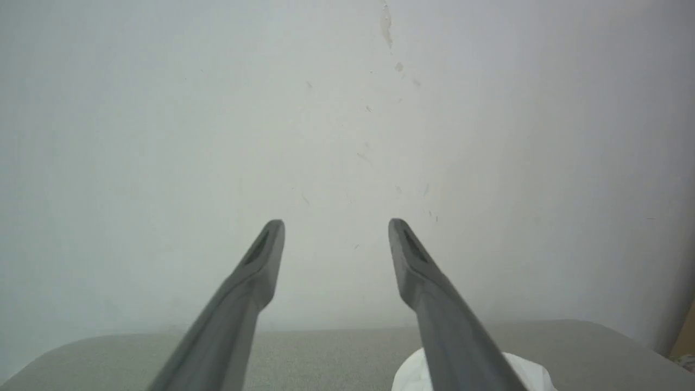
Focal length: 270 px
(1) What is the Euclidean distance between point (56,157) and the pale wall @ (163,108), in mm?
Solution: 219 mm
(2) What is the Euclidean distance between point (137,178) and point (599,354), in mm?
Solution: 909 mm
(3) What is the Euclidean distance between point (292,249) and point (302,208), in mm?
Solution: 89 mm
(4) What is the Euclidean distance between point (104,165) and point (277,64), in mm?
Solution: 372 mm
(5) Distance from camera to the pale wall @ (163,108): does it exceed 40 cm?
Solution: yes
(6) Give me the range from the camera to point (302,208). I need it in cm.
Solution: 54.3 cm
